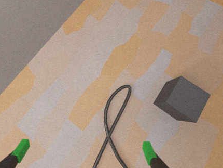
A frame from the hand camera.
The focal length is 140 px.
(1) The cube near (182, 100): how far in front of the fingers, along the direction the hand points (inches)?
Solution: 3.9 inches.
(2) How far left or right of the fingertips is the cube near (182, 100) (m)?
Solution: Right: 0.142 meters.
